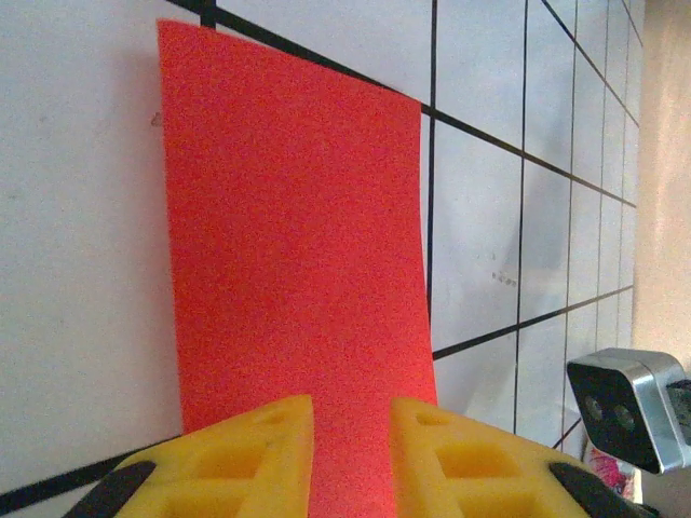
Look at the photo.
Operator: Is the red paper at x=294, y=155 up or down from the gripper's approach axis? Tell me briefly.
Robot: You'd move up.
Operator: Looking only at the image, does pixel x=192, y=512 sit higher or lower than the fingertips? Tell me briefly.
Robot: In the image, pixel x=192, y=512 appears lower than the fingertips.
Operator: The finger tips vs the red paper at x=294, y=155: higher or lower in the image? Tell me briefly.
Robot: In the image, the finger tips appear lower than the red paper at x=294, y=155.
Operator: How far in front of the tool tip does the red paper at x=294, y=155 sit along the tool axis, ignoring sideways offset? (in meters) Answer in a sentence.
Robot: The gripper's remaining advance to be level with the red paper at x=294, y=155 is 0.049 meters.
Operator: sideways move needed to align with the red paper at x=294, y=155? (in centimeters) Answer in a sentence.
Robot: The left/right displacement of the red paper at x=294, y=155 relative to the tool tip is 1.5 centimeters left.
